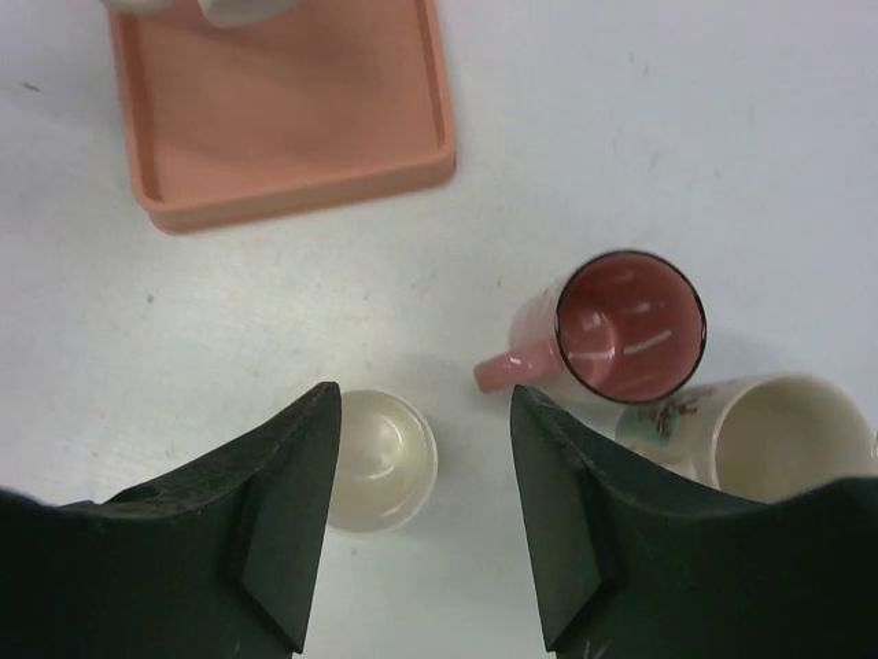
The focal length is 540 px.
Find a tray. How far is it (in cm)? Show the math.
Location: (281, 124)
Opposite edges: (126, 119), (446, 73)
Size in the image = √((446 − 126)² + (119 − 73)²) = 323 px
Real size ≈ 22.5 cm
Depth = focal length × real size / size in the image = 540 × 22.5 / 323 = 37.6 cm
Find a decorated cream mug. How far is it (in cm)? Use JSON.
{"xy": [782, 440], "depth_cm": 33.1}
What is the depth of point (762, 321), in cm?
42.6
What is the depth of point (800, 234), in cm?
43.7
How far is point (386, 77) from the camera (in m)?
0.408
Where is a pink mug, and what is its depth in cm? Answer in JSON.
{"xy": [624, 331], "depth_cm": 38.9}
